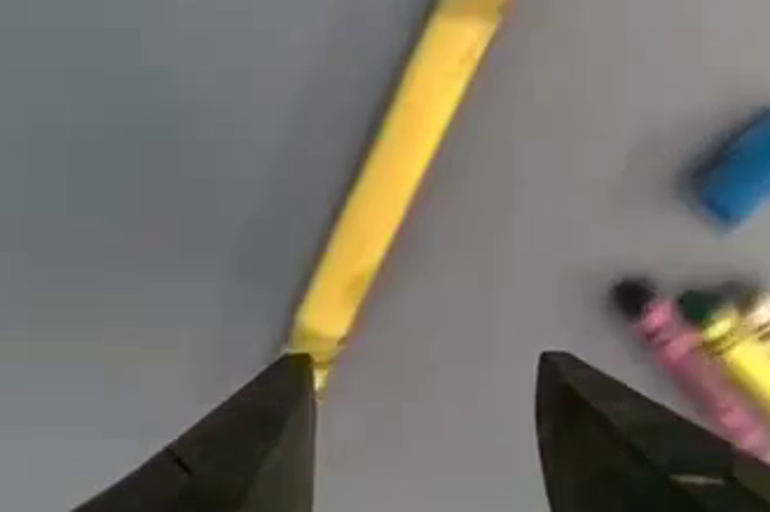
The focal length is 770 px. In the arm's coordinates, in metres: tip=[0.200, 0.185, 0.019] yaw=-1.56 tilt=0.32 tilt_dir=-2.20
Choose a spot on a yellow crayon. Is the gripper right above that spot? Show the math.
Yellow crayon: at (401, 146)
Spot straight below the gripper: (386, 290)
Gap right in the image ≈ 0.000 m
Gap up in the image ≈ 0.029 m
Image right, in the arm's axes = (cos(yaw), sin(yaw)) = (cos(-1.56), sin(-1.56)) = (0.011, -1.000)
Image up, in the arm's axes = (-sin(yaw), cos(yaw)) = (1.000, 0.011)
Move = gap right · image right + gap up · image up = 0.000 · (0.011, -1.000) + 0.029 · (1.000, 0.011) = (0.029, 0.000) m
Goal = tip + move = (0.200, 0.185) + (0.029, 0.000) = (0.229, 0.185) m
Length of the move = √(0.029² + 0.000²) = 0.029 m
Lined up (within 0.02 m)? 0.029 ≥ 0.02, so no
